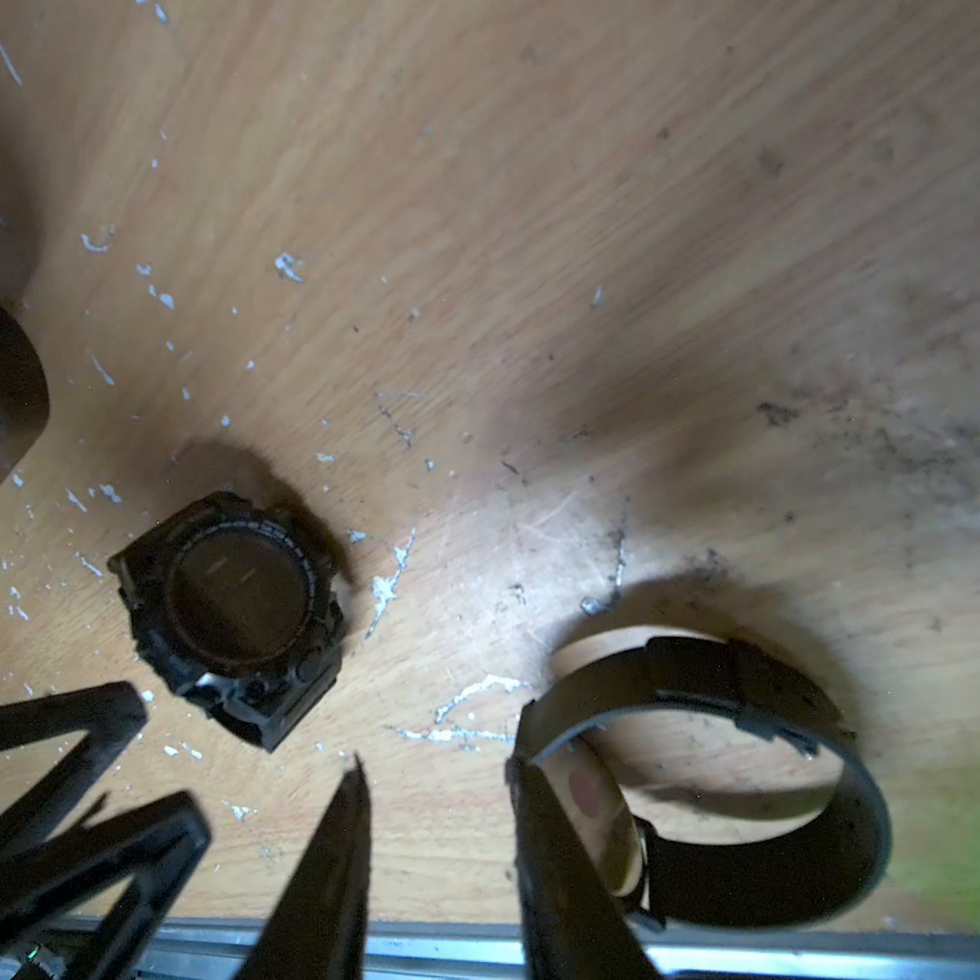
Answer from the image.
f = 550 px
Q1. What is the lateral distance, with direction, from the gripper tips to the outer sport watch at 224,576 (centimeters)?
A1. Left: 5.4 cm.

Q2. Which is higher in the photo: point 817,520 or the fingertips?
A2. Point 817,520.

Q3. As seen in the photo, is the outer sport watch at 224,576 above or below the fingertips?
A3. Above.

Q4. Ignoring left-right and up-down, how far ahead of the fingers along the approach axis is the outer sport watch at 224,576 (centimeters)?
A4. Approximately 5.6 cm.

